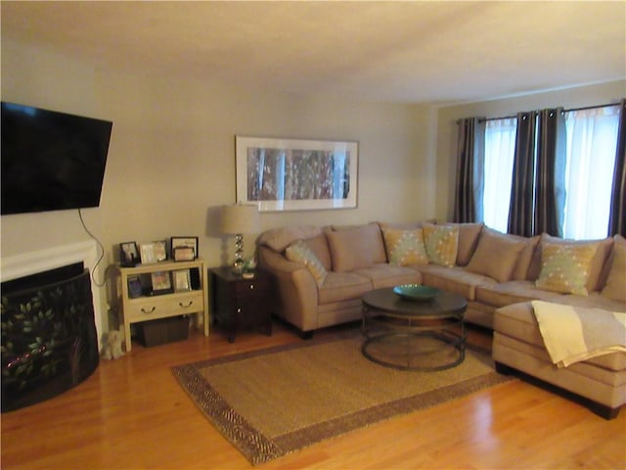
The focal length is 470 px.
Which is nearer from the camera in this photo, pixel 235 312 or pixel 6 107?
pixel 6 107

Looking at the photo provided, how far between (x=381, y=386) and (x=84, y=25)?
9.64ft

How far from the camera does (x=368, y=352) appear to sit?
3883 millimetres

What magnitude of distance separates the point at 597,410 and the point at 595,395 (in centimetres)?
11

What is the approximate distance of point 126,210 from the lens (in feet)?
13.4

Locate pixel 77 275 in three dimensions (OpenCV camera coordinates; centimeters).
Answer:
(-170, 29, 341)

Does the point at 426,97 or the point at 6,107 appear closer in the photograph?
the point at 6,107

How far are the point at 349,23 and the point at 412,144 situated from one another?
332cm

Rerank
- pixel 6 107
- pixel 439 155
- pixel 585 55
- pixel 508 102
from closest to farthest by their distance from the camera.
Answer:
pixel 6 107, pixel 585 55, pixel 508 102, pixel 439 155

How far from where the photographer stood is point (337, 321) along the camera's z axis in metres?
4.29

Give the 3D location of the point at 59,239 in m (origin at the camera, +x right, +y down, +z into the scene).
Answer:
(-1.78, 0.03, 3.31)

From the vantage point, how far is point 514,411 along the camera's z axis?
293cm

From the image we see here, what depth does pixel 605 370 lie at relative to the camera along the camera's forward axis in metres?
2.82

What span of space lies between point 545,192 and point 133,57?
385cm

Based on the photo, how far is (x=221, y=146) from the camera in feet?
14.8

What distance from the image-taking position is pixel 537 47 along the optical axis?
3.14 m

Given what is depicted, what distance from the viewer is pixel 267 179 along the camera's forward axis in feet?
15.7

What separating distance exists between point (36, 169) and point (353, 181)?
3291mm

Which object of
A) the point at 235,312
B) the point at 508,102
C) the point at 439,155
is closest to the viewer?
the point at 235,312

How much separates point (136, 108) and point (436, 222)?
3653mm

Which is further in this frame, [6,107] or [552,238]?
[552,238]

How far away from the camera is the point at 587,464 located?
240 cm

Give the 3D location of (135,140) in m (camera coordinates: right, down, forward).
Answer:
(-1.53, -0.81, 4.07)
